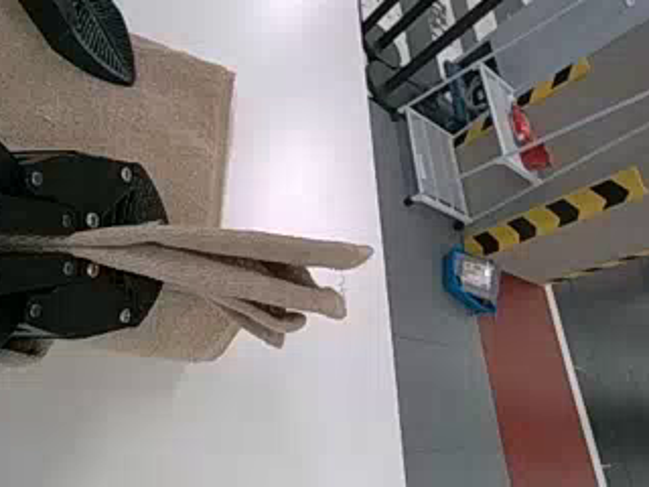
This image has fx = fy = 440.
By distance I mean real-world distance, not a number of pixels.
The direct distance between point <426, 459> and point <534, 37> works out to 2.07 m.
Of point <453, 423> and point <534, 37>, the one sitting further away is point <534, 37>.
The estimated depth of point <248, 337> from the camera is 0.34 m.
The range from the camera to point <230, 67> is 0.43 m.
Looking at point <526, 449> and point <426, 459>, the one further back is point <526, 449>.
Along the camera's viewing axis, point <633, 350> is 3.49 m out.
